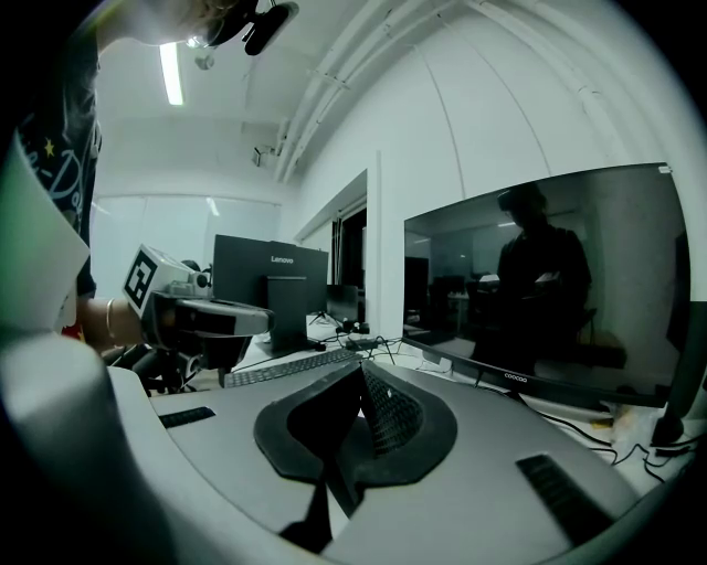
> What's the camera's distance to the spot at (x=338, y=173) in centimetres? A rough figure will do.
138
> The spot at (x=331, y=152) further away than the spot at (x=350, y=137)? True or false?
true
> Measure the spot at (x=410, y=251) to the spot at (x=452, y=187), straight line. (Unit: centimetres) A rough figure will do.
36
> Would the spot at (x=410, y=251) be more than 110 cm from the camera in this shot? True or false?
false
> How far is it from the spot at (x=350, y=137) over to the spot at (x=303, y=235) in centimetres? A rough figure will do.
171
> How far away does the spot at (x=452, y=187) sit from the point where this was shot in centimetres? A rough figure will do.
55
